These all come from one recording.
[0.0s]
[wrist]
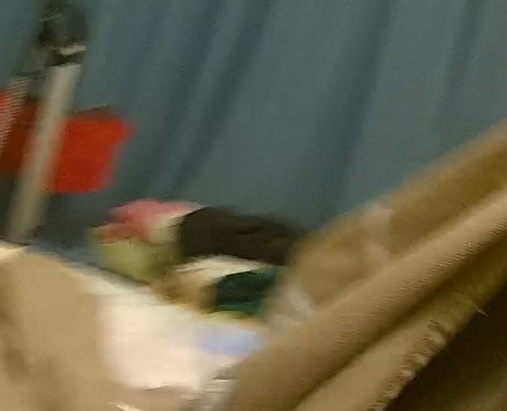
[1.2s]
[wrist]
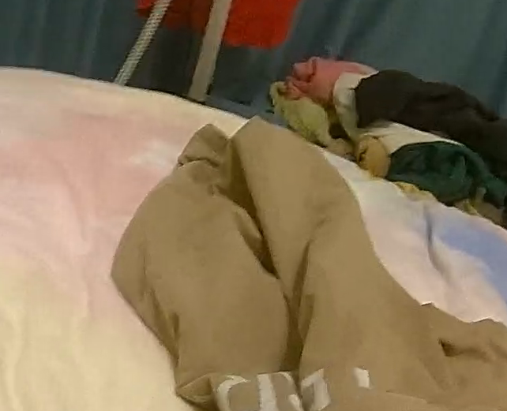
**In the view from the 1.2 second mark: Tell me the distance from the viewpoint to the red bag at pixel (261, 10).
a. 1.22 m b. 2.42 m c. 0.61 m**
a

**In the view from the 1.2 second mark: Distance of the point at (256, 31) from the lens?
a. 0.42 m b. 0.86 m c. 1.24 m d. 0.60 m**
c

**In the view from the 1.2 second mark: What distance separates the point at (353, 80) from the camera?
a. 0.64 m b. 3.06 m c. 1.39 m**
c

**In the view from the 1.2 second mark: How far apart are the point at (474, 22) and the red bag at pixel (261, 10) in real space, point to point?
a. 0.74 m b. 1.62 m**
a

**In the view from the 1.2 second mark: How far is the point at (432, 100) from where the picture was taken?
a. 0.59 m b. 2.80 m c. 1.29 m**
c

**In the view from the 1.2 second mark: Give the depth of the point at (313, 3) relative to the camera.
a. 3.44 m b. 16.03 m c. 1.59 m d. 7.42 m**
c

